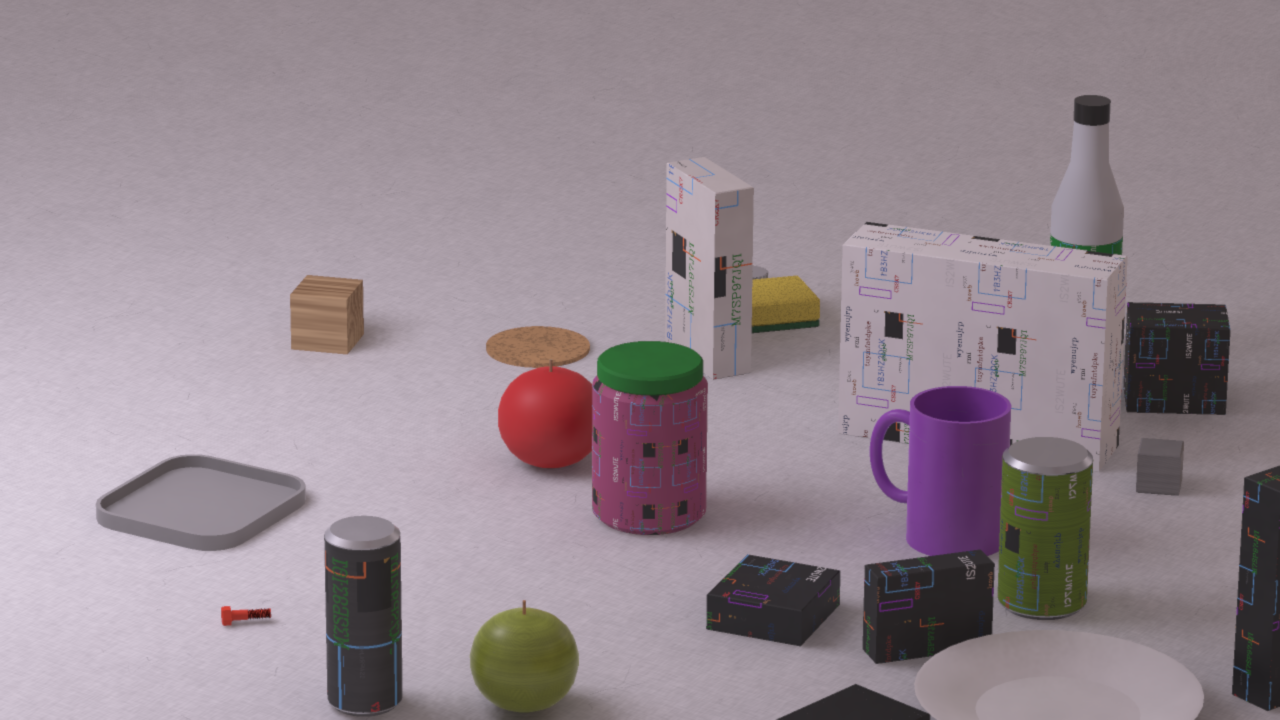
1. I want to know how far pixel (787, 641) is from the camera.
[a] 3.40 m
[b] 1.66 m
[c] 14.33 m
[d] 6.98 m
a
2. Guess how far the block @ (1159, 466) is from the lens.
[a] 1.74 m
[b] 3.66 m
[c] 7.70 m
[d] 0.83 m
b
3. Estimate the distance between the camera and pixel (481, 560).
[a] 18.72 m
[b] 10.74 m
[c] 3.54 m
[d] 6.17 m
c
4. Estimate the distance between the camera and the tray @ (201, 502).
[a] 1.71 m
[b] 5.30 m
[c] 2.49 m
[d] 3.63 m
d
5. Please tell me the depth of the coaster @ (537, 346) as seen from the camera.
[a] 7.13 m
[b] 2.19 m
[c] 3.95 m
c
6. From the viewpoint of this shot, is the box @ (709, 265) under 3 m away?
[a] No
[b] Yes
a
7. Camera distance of pixel (1109, 329)?
[a] 6.26 m
[b] 3.68 m
[c] 10.66 m
b
8. I'd like to know the distance between the tray @ (201, 502) and pixel (787, 641).
[a] 0.51 m
[b] 0.74 m
a
